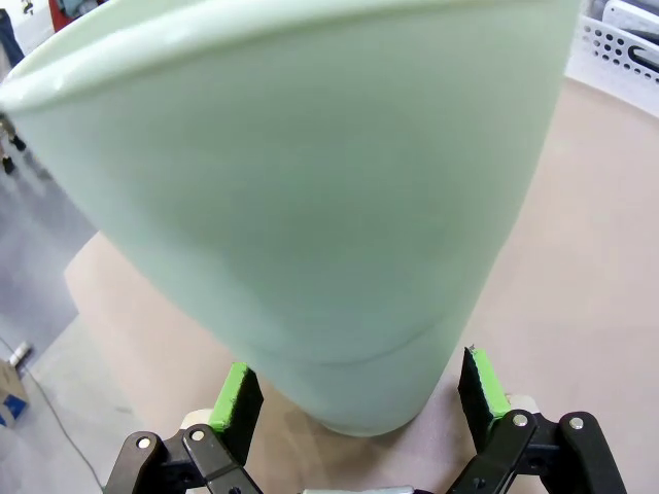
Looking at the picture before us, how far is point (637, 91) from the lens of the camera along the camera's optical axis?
0.251 meters

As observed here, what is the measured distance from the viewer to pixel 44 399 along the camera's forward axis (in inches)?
45.62

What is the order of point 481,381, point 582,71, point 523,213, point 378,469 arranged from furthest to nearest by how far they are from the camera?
point 582,71
point 523,213
point 378,469
point 481,381

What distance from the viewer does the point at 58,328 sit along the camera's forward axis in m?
1.373

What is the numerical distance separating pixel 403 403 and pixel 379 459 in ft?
0.113

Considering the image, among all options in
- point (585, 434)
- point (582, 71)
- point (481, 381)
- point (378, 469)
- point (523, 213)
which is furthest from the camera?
point (582, 71)

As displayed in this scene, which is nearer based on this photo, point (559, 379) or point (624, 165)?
point (559, 379)

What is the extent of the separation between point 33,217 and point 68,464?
182.9 centimetres

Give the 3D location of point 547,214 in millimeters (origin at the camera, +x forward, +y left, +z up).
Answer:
(198, -126, 31)

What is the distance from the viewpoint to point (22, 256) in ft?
5.719

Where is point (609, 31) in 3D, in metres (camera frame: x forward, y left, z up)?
(0.231, -0.257, 0.221)

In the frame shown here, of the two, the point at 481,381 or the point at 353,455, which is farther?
the point at 353,455

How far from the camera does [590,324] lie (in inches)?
6.07

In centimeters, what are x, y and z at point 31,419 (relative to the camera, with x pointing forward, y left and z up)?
(110.4, 131.0, -66.0)

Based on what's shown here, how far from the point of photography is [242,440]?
0.355ft

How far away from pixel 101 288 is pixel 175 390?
10.6cm

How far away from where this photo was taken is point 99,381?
1183 mm

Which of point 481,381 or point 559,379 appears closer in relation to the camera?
point 481,381

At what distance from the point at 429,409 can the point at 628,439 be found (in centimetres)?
9.9

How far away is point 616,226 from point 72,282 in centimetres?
37.8

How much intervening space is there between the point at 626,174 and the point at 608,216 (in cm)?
5.7

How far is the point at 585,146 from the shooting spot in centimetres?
22.9

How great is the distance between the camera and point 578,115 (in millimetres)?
252
